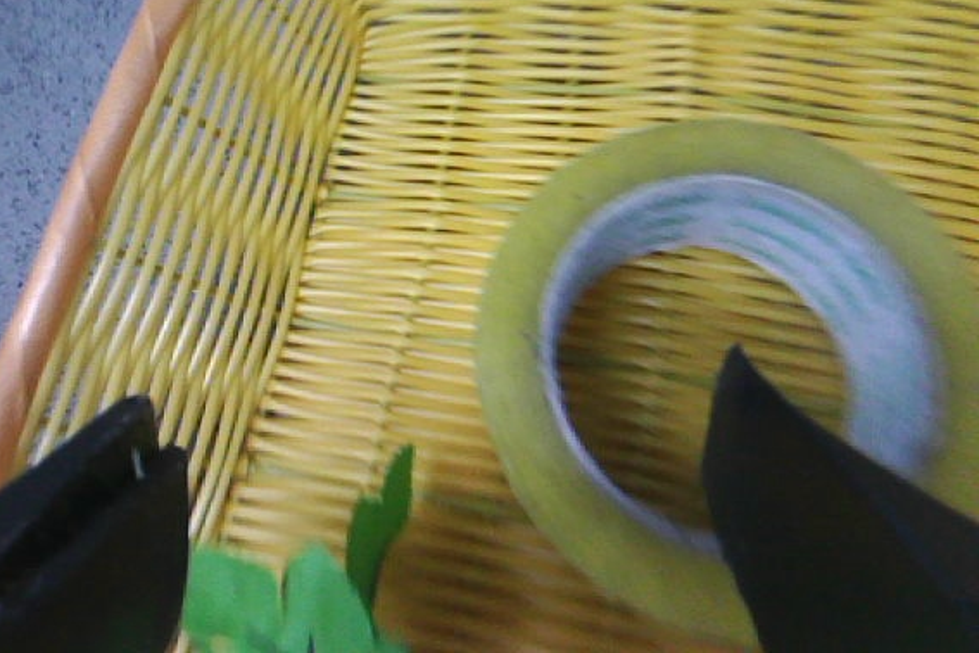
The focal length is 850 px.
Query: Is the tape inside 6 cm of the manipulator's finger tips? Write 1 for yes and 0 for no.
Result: 0
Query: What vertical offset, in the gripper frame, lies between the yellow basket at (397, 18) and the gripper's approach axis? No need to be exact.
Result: In the eye-in-hand camera, the up/down gap between the gripper's aim and the yellow basket is 3 cm up.
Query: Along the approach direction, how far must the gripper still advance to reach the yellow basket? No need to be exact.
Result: Depth-wise, along the approach, the yellow basket lies in front of the fingers by 19 cm.
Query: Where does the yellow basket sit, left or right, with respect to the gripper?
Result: Aligning the TCP with the yellow basket requires a shift to the left.
